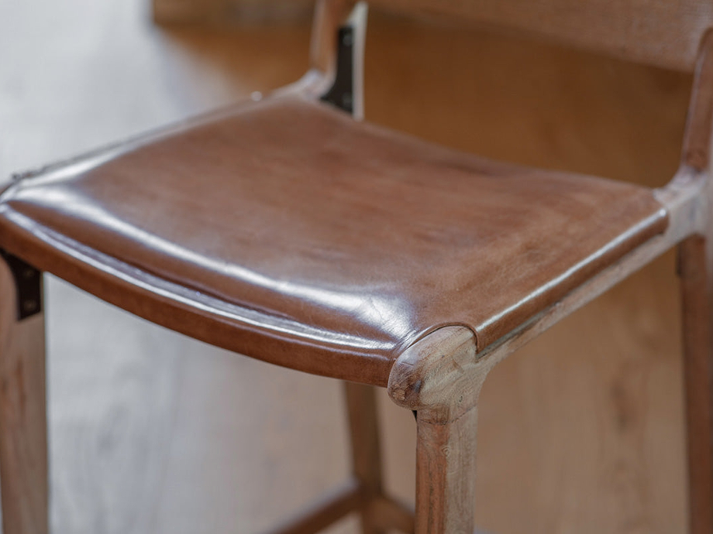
Question: is the metal bracket @ (343, 73) behind the wood joint @ (439, 375) depth-wise
Yes or no?
Answer: Yes

Question: What's the length of the vector from the chair front leg @ (446, 473) to the spot at (473, 345)?
Answer: About 86mm.

Question: What's the camera's distance to the chair front leg @ (446, 473)?
Answer: I'd estimate 958mm.

Question: Camera distance of the spot at (147, 427)?
Answer: That's 1839mm.

Question: closer to camera: the chair rear leg @ (364, 447) or the spot at (473, 345)?
Answer: The spot at (473, 345), I think.

Question: How far is the spot at (326, 255) from where the picture was taken?
Answer: 1041mm from the camera.

Question: Estimate how far from the lens the spot at (487, 296) is.
Answer: It's about 983mm away.

